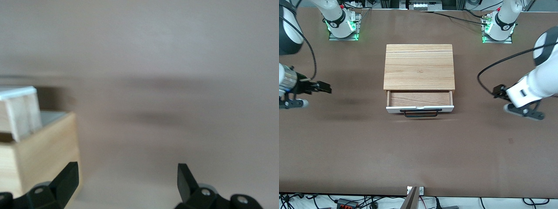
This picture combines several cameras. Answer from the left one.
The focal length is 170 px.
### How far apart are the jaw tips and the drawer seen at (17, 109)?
29.3 centimeters

